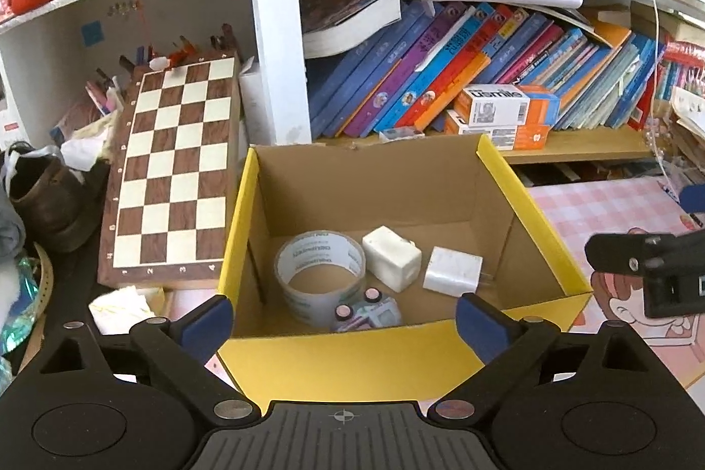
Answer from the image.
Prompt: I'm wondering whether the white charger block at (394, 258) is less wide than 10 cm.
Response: Yep.

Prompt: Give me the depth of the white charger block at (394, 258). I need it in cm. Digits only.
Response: 34.1

